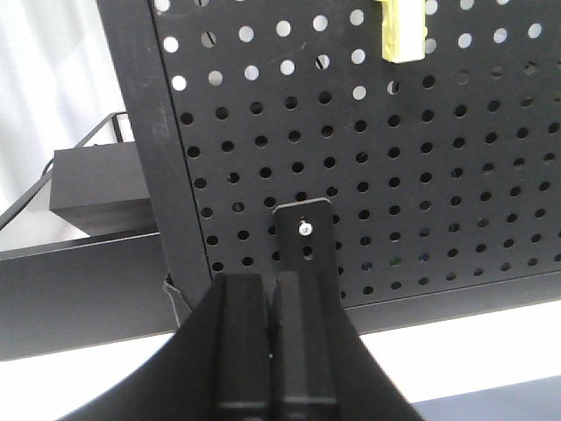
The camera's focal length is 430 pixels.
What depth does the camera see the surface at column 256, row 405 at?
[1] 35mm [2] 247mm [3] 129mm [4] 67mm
4

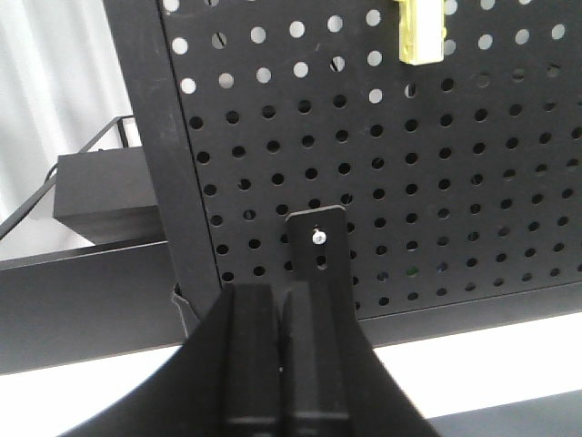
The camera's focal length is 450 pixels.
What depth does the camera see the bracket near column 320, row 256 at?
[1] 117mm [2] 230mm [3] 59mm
2

